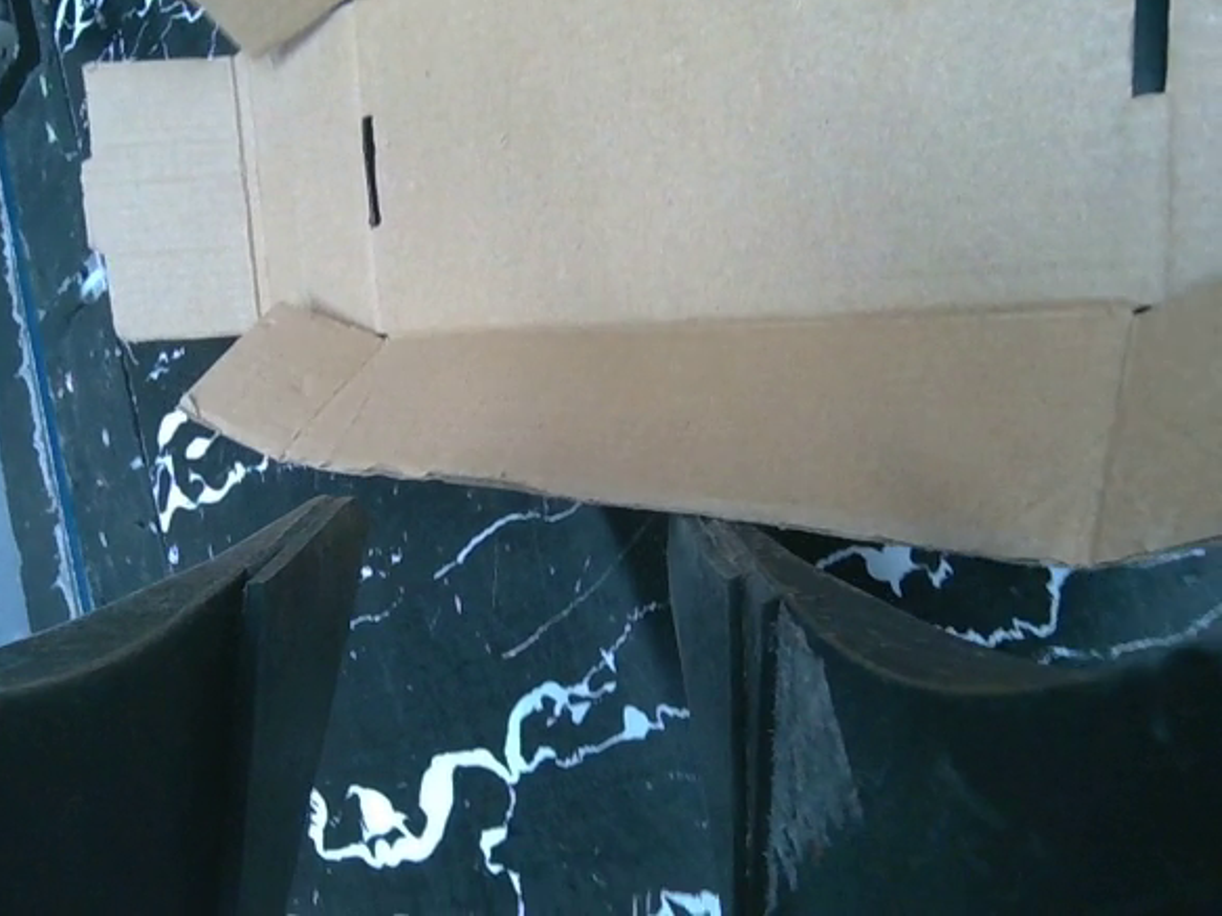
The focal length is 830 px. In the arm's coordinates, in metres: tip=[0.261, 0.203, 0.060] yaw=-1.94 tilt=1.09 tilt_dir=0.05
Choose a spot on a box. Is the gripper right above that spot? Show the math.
Box: pixel (757, 214)
Going straight down, the gripper lands at: (634, 506)
Error right in the image: about 0.036 m
Error up in the image: about 0.056 m
Image right, in the arm's axes = (cos(yaw), sin(yaw)) = (cos(-1.94), sin(-1.94)) = (-0.361, -0.933)
Image up, in the arm's axes = (-sin(yaw), cos(yaw)) = (0.933, -0.361)
Move = error right * image right + error up * image up = 0.036 * (-0.361, -0.933) + 0.056 * (0.933, -0.361) = (0.039, -0.054) m
Goal = tip + move = (0.261, 0.203) + (0.039, -0.054) = (0.300, 0.149) m
Length of the move = sqrt(0.039^2 + (-0.054)^2) = 0.067 m
Lined up (within 0.02 m)? 0.067 >= 0.02, so no
